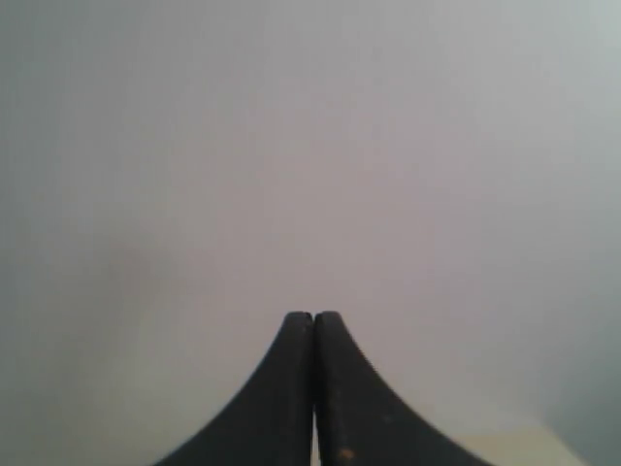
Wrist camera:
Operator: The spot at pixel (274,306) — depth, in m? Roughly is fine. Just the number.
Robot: 0.54
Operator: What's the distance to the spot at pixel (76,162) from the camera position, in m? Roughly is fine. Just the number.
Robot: 0.46
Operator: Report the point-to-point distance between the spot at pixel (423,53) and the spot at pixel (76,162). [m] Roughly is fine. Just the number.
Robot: 0.35
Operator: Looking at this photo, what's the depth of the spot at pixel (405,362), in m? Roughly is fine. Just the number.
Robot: 0.60
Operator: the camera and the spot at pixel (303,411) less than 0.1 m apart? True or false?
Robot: true
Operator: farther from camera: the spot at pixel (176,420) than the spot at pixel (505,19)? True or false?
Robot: true
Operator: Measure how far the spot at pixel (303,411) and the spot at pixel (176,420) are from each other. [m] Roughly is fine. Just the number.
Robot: 0.55
